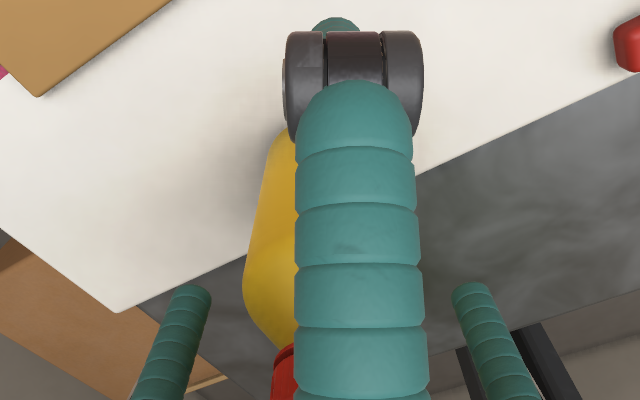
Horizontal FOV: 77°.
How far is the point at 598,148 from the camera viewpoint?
8.53 inches

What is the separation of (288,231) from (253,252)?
1.5 centimetres

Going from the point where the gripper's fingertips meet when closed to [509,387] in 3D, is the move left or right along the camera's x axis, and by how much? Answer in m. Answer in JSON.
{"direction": "right", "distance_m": 0.048}

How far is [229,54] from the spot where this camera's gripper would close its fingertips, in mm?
96

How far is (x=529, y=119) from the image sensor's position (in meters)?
0.194

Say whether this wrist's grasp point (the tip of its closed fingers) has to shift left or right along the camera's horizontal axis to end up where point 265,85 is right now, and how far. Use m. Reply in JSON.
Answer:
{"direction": "left", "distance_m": 0.029}

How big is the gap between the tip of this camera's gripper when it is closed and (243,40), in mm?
96

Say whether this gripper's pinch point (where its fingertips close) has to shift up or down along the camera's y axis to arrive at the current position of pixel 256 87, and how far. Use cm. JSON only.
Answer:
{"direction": "up", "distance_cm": 6.1}

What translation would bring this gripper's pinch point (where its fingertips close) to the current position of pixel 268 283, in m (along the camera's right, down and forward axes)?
(-0.019, 0.015, -0.011)

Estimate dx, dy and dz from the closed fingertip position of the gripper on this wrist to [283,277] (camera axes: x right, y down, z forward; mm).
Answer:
(-15, 13, -13)

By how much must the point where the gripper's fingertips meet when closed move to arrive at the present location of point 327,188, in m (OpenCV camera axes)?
(-0.003, -0.011, -0.090)

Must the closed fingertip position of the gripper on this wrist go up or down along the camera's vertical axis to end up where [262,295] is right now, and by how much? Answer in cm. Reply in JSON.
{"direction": "down", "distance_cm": 1.9}

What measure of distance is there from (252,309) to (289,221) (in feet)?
0.099

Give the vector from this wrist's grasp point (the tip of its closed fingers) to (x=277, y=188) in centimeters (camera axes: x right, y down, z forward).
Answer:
(-2.0, -1.4, 1.8)

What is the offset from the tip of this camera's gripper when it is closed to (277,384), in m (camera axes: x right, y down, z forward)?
(-0.015, 0.036, -0.029)

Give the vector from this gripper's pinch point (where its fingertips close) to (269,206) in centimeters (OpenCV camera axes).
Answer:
(-2.2, -0.8, 1.2)

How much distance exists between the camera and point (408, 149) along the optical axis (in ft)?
0.146

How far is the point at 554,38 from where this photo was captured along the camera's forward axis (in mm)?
172

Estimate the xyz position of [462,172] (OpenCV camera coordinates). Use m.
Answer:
(0.080, -0.015, 0.225)

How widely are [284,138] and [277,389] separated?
11.1 centimetres
